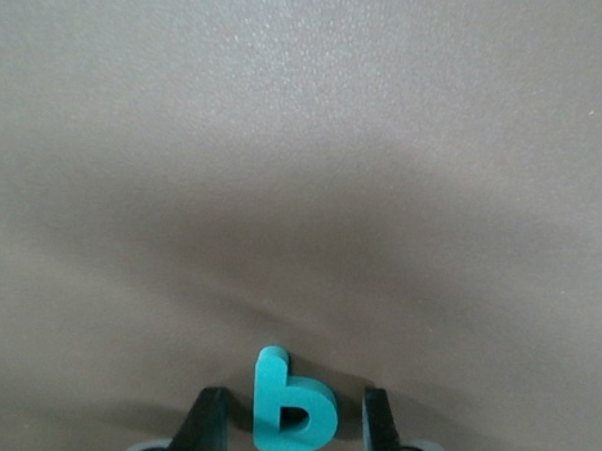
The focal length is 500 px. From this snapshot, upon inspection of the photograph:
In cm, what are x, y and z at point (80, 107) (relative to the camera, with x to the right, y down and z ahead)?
(-6.1, -3.3, 14.1)

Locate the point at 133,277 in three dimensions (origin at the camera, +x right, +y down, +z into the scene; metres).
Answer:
(-0.049, 0.015, 0.150)

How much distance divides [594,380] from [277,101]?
0.437 feet

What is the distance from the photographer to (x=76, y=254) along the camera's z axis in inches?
5.86

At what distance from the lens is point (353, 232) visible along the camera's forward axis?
5.79 inches

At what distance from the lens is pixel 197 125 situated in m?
0.14

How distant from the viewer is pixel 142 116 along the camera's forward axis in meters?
0.14

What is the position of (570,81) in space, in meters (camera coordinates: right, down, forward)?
(0.077, -0.041, 0.138)

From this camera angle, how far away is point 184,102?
141mm

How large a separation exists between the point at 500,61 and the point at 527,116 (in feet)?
0.06

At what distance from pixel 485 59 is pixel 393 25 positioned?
2.8cm

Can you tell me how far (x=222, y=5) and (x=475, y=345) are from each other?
12.4 cm

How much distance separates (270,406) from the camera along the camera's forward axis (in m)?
0.15

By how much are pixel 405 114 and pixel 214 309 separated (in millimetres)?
80

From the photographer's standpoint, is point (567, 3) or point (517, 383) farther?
point (517, 383)

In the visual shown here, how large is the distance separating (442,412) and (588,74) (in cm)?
11.2

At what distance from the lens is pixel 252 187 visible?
14.5 cm

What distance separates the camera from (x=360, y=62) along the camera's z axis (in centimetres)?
13.8

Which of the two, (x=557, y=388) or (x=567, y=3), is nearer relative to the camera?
(x=567, y=3)

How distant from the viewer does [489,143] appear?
14.2cm
